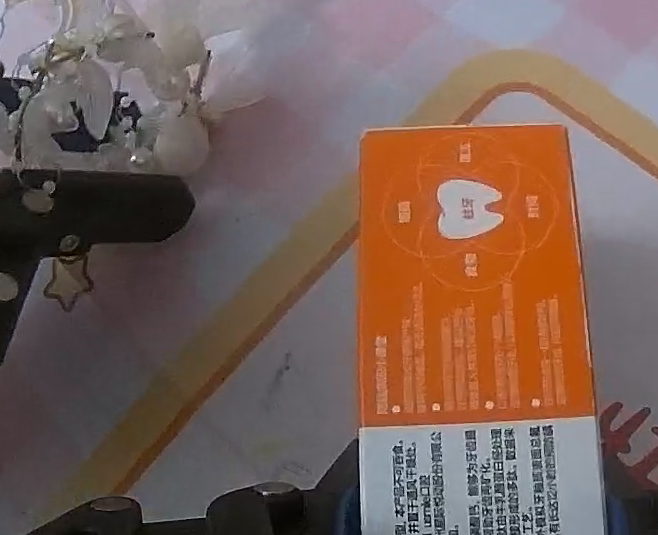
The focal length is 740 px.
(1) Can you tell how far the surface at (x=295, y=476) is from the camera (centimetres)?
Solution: 17.4
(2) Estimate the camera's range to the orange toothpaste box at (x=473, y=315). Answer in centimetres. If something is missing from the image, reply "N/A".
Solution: 11.4
